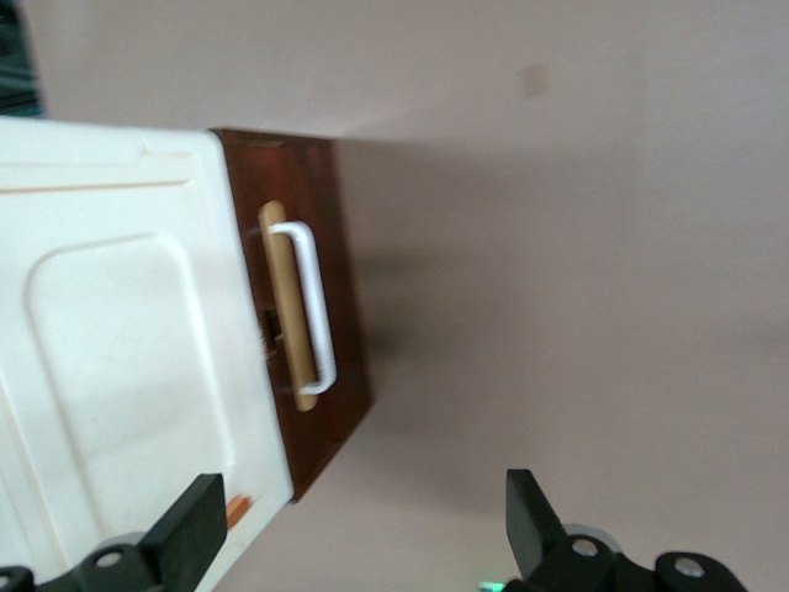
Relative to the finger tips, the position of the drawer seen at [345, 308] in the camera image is higher.
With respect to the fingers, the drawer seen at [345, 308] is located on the left.
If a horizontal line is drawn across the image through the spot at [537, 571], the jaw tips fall above it.
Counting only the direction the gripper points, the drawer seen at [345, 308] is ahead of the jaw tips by 415 millimetres.
